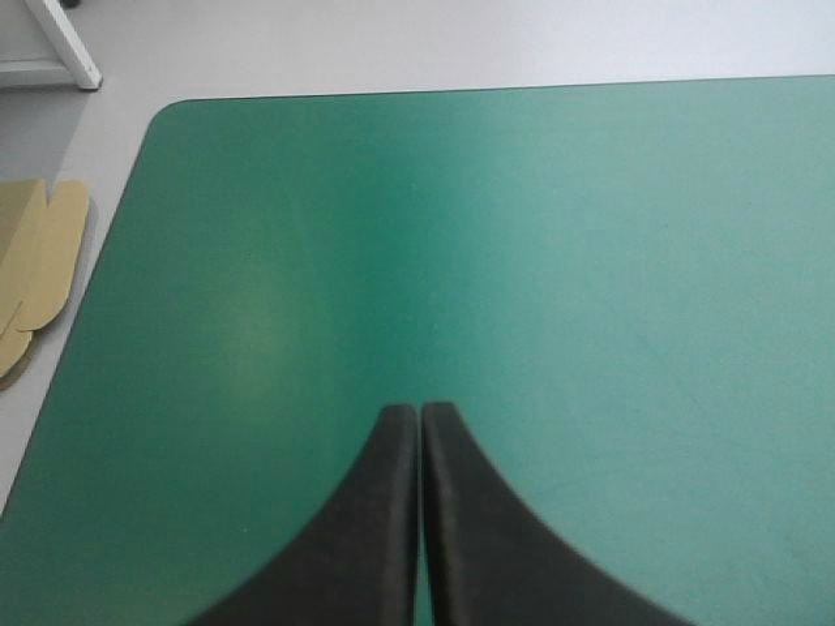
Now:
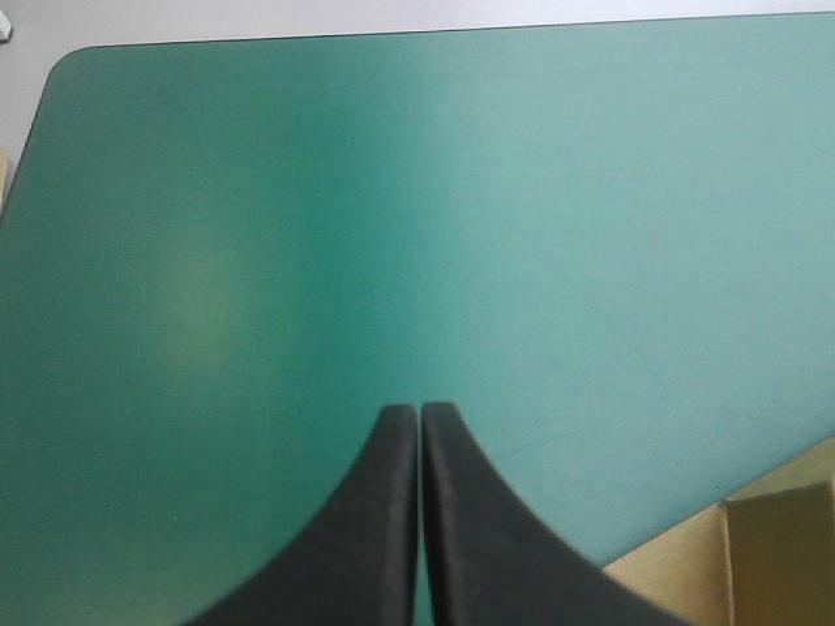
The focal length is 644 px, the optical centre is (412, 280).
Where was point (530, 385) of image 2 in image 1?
[582, 421]
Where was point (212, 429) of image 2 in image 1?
[281, 448]
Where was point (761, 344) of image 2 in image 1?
[814, 391]
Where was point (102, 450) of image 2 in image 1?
[183, 463]
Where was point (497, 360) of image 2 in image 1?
[551, 396]
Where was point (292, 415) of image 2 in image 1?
[355, 439]
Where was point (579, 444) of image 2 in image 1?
[631, 480]
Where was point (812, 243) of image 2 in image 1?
out of view
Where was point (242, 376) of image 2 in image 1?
[310, 400]
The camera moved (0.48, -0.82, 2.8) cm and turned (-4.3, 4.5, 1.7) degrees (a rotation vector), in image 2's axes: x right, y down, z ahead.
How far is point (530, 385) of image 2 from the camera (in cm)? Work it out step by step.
Match in image 1: (582, 421)
Lens distortion: small
Without the rotation = (582, 421) rotated by (4.3, -4.5, -1.7) degrees = (530, 365)
Parallax in y = 365 - 385 = -20 px
Pixels from centre = 365 - 280 = 85 px
Depth = (focal length * move down - pixels from centre * move ahead) / parallax = (644 * (-0.82) - 85 * 2.8) / (-20) = (-528.08 - 238) / (-20) = -766.08 / (-20) = 38.3 cm
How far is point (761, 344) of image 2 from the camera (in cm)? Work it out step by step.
Match in image 1: (814, 391)
Lens distortion: small
Without the rotation = (814, 391) rotated by (4.3, -4.5, -1.7) degrees = (746, 327)
Parallax in y = 327 - 344 = -17 px
Pixels from centre = 327 - 280 = 47 px
Depth = (focal length * move down - pixels from centre * move ahead) / parallax = (644 * (-0.82) - 47 * 2.8) / (-17) = (-528.08 - 131.6) / (-17) = -659.68 / (-17) = 38.8 cm
